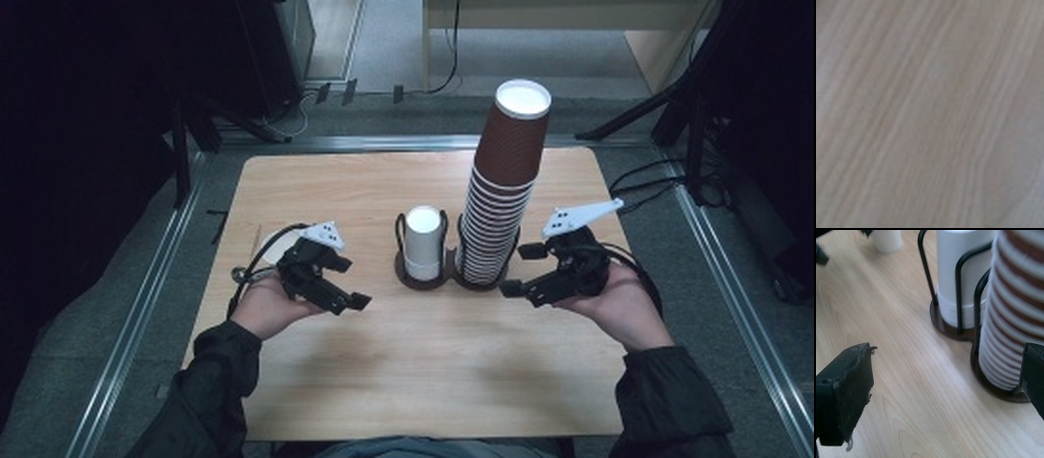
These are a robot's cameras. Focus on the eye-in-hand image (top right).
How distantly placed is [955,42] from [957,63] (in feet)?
0.033

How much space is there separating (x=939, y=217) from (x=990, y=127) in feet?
0.152

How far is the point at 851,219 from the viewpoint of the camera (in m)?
0.199

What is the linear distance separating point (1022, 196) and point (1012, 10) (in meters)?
0.089

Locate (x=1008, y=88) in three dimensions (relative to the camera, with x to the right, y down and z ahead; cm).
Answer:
(3.4, -1.2, 23.7)

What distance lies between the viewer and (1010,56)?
24.2 centimetres

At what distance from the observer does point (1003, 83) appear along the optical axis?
0.778 feet

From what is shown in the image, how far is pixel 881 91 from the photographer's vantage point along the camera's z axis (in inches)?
8.54

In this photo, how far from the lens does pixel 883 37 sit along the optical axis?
0.734 feet

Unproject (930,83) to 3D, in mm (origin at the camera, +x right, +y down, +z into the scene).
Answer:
(-1, -13, 225)

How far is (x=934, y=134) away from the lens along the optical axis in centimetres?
22.0

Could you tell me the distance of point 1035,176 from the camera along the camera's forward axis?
23.0 cm

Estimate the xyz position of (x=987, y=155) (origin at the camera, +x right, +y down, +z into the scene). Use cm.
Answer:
(2.4, 1.7, 22.5)

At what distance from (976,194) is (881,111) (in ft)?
0.171

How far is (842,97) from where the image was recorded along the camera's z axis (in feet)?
0.689

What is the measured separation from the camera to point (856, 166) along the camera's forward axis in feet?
0.672
